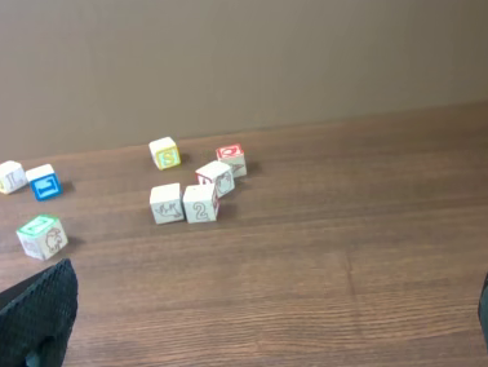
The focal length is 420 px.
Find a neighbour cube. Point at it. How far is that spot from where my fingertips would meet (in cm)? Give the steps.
Where the fingertips would meet: at (277, 287), depth ≈ 9.5 cm
Neighbour cube: at (43, 237), depth ≈ 40.7 cm
Forward = object depth - fingertip depth = 40.7 - 9.5 = 31.2 cm
Right of the fingertips ≈ -23.0 cm
Down from the fingertips ≈ 6.6 cm
Straight-line distance = √(forward² + right² + down²) = √(31.2² + (-23.0)² + 6.6²) = 39.3 cm
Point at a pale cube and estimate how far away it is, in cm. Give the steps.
Position in the image: (167, 194)
Edge pixels: (163, 185), (169, 221)
Apparent size = √((169 - 163)² + (221 - 185)²) = 36 px
True size ≈ 3.8 cm
Distance = focal length × true size / apparent size = 420 × 3.8 / 36 = 44.3 cm
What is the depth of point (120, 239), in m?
0.432
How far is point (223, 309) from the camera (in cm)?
33.4
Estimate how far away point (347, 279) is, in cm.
34.9
